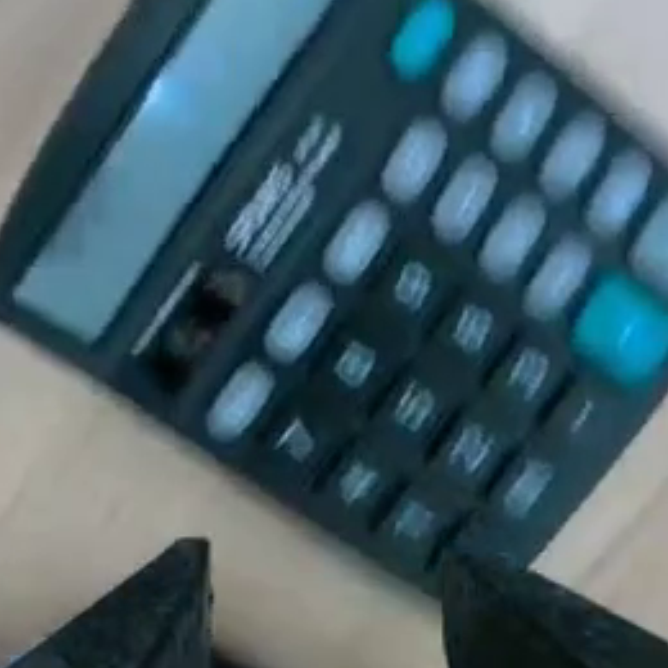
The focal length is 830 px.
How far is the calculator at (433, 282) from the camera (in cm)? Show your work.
Actual span ≈ 14.4 cm
Edges: (97, 62), (643, 420)
Apparent span = √((643 − 97)² + (420 − 62)²) = 653 px
Distance from the camera = focal length × actual span / apparent span = 830 × 14.4 / 653 = 18.3 cm
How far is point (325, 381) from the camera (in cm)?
18.5
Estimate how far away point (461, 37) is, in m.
0.176
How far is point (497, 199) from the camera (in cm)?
18.3
